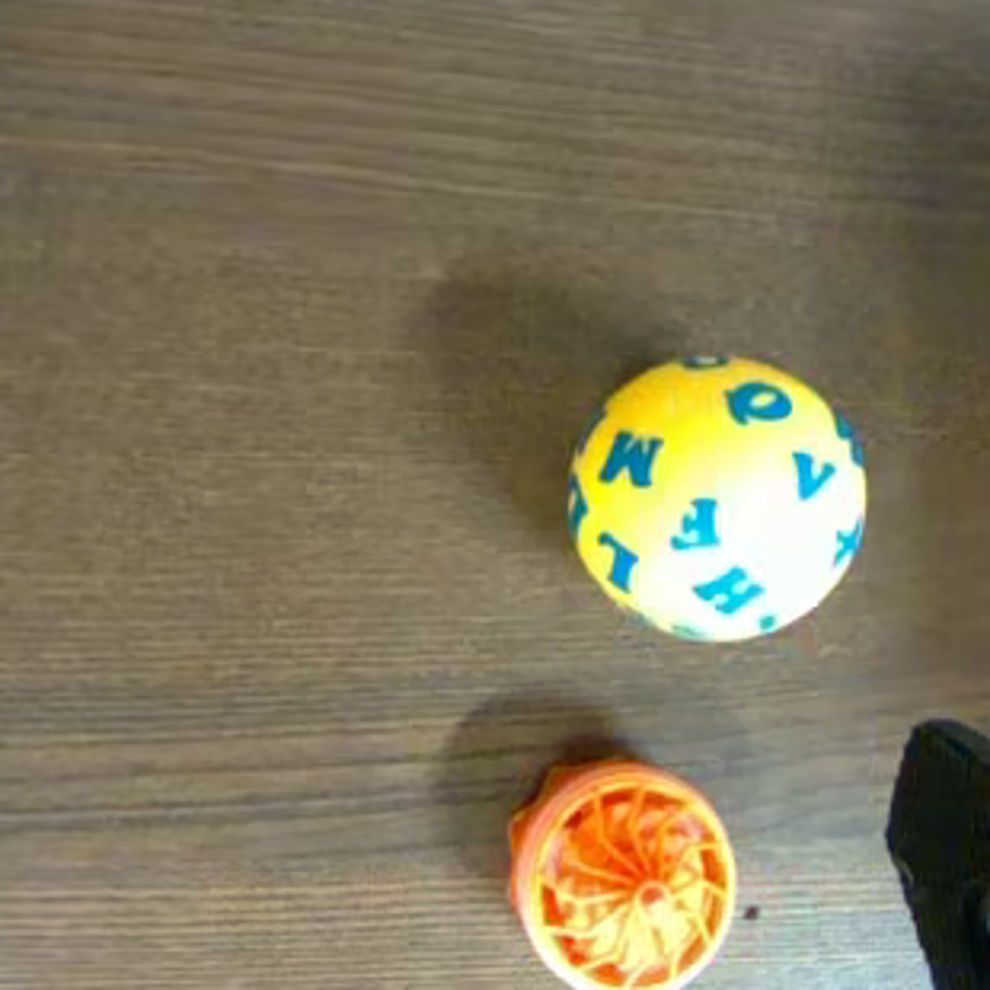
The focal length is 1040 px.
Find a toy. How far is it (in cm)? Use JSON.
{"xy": [617, 841], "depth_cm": 23.9}
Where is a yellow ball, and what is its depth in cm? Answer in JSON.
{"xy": [716, 461], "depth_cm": 21.6}
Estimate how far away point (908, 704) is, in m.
0.280
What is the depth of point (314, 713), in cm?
25.7
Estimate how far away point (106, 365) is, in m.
0.263
